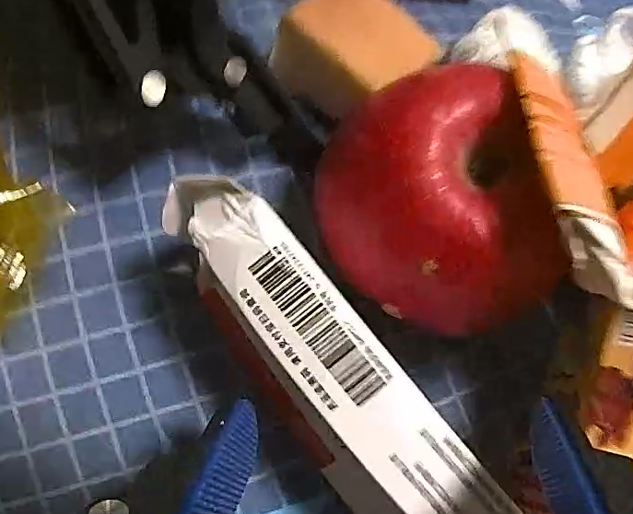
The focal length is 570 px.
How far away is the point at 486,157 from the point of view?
15.4 cm

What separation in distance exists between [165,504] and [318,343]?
7.4 cm

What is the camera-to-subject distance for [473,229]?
14.9 cm

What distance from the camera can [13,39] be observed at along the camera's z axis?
0.209 m

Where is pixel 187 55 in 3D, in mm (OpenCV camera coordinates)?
(-42, -63, 168)

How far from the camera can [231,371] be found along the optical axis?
0.607ft

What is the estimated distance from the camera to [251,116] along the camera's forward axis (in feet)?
0.604

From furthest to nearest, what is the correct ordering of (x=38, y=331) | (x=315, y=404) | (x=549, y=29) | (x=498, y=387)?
(x=549, y=29) → (x=498, y=387) → (x=38, y=331) → (x=315, y=404)

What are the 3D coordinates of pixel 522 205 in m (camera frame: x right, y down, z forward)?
(0.057, -0.014, 0.150)

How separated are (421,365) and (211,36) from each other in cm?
13.4

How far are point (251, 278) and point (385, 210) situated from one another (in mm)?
42

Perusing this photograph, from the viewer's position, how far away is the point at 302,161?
21.0cm

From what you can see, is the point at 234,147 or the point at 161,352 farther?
the point at 234,147

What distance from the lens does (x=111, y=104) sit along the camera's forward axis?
0.686 ft

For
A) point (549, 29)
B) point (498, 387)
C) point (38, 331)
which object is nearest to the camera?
point (38, 331)

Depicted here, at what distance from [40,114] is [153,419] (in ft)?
0.407

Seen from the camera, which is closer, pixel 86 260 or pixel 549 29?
pixel 86 260

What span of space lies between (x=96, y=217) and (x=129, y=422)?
7.2 centimetres

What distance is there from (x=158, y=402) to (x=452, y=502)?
0.097 meters

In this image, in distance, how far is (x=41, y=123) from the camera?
0.654 feet

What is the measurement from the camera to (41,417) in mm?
163

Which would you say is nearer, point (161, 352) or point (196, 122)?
point (161, 352)

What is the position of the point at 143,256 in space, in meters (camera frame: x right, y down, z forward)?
(-0.061, 0.000, 0.192)
